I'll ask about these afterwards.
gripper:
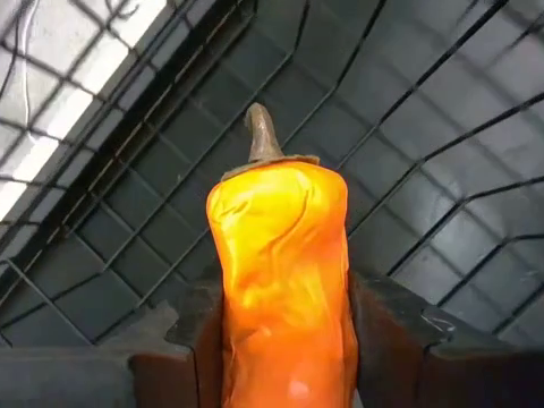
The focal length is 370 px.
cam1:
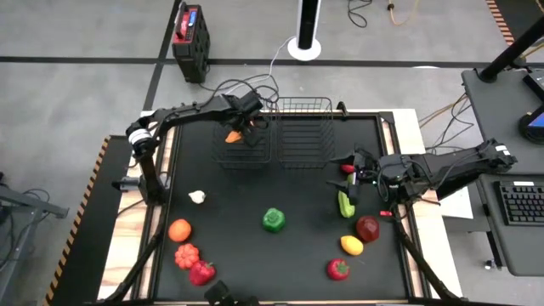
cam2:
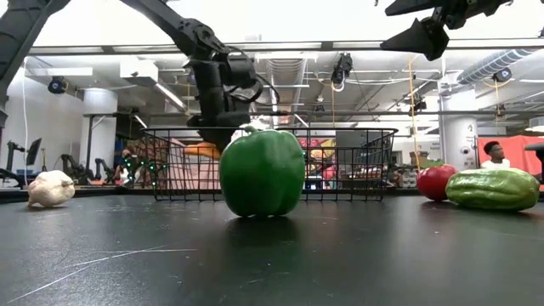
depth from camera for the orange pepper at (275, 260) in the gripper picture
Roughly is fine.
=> That's 8 cm.
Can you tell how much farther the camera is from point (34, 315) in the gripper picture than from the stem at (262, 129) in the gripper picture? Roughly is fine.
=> It's 12 cm farther away.
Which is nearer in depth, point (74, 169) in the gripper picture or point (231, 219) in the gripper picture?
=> Pretty sure it's point (231, 219) in the gripper picture.
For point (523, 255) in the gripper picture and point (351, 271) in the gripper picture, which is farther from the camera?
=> Point (523, 255) in the gripper picture is further away.
